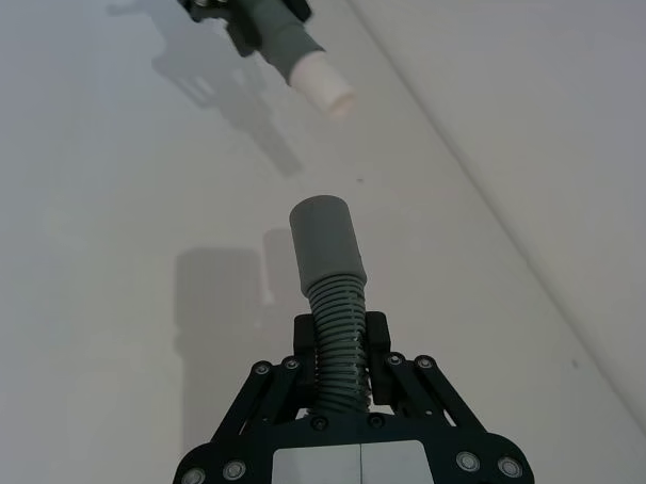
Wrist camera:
Prompt: i need the depth for the spot at (579, 64)
[cm] Roughly is fine.
Response: From where the picture was taken, the spot at (579, 64) is about 37 centimetres away.

Prompt: Let me know the depth of the spot at (577, 258). [cm] Roughly is fine.
Response: The distance between the camera and the spot at (577, 258) comes out to 42 centimetres.

Prompt: Which one is closer up, the spot at (219, 173) or the spot at (225, 50)?
Response: Of the two, the spot at (219, 173) and the spot at (225, 50), the one nearest the camera is the spot at (219, 173).

